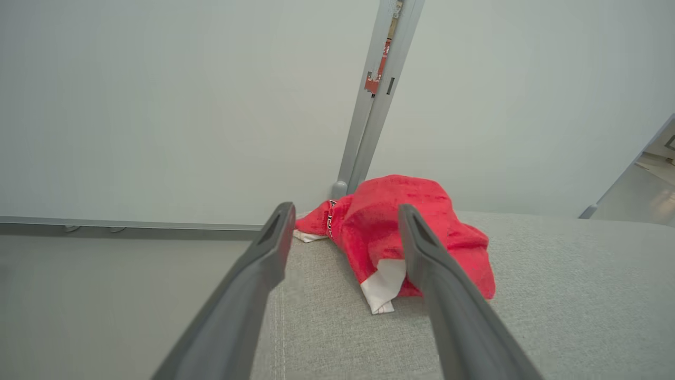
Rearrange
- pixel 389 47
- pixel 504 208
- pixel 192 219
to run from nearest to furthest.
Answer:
pixel 389 47
pixel 192 219
pixel 504 208

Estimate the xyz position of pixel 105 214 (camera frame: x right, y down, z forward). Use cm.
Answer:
(-54.5, 5.8, 59.4)

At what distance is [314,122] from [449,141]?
349 mm

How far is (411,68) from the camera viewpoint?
1.763ft

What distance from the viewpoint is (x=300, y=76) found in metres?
0.509

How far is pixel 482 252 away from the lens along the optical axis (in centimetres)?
25.0

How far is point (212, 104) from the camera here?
50.5 cm

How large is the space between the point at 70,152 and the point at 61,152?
0.016 meters

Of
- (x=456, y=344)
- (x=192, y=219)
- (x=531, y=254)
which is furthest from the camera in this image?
(x=192, y=219)

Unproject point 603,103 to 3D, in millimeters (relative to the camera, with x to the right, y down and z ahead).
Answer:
(730, -237, 669)

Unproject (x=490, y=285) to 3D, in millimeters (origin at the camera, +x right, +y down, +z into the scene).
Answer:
(143, 89, 236)

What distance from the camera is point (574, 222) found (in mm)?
482

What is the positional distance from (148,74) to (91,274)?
0.467 metres

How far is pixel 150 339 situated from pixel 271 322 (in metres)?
0.410

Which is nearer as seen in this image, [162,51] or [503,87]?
[162,51]

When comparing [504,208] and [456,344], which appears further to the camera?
[504,208]

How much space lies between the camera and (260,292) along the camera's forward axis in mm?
77

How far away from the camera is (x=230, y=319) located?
63 mm

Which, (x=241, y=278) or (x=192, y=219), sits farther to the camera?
(x=192, y=219)

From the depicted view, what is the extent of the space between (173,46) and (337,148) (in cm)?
36.8

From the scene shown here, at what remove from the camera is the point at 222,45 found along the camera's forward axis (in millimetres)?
452

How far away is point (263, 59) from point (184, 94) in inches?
6.48

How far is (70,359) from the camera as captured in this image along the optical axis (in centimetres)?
42.9
